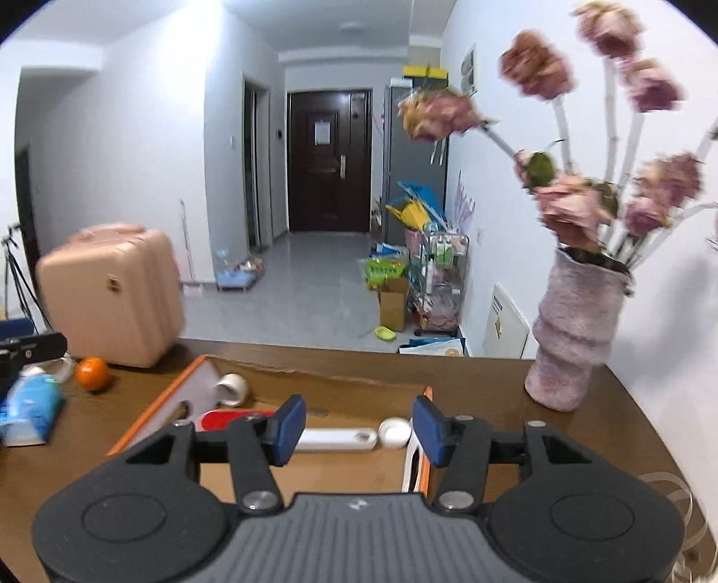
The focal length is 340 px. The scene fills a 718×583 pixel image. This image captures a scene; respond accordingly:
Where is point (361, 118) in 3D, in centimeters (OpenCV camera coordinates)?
(1.6, -276.6, 394.1)

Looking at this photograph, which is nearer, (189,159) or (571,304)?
(571,304)

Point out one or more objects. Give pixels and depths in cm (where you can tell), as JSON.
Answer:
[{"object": "small round white lid", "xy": [395, 433], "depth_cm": 40.9}, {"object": "white tape roll", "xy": [232, 389], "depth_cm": 45.4}, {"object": "blue tube", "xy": [29, 411]}, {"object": "red-and-white lint brush", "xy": [332, 438], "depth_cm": 39.6}, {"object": "pink suitcase", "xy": [112, 292], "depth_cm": 44.0}]

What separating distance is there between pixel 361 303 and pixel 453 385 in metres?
2.094

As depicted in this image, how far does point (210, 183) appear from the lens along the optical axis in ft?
8.064

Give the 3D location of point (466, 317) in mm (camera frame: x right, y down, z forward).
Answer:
(628, -26, 1915)

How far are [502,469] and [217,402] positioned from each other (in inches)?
16.09

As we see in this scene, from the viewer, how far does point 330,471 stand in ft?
1.211

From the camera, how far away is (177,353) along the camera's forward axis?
1.919 ft

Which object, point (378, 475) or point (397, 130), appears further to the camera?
point (397, 130)

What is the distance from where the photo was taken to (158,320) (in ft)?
1.693

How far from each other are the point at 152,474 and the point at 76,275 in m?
0.595

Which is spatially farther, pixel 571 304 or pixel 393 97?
pixel 393 97

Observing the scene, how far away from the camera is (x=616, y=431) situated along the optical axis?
397 millimetres

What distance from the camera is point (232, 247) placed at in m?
3.045

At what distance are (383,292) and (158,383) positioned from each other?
1.729 m

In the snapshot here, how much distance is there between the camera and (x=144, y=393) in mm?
473

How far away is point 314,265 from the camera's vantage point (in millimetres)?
3447
